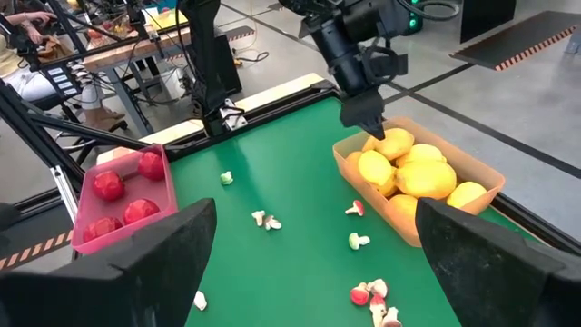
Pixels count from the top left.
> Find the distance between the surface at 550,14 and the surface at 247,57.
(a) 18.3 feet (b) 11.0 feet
b
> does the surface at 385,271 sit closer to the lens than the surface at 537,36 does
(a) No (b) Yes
b
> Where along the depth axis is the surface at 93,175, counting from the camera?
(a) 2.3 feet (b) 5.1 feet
a
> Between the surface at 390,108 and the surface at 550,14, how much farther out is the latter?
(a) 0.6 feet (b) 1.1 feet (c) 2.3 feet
c
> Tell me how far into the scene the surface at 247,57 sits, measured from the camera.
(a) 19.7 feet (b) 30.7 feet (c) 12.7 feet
c
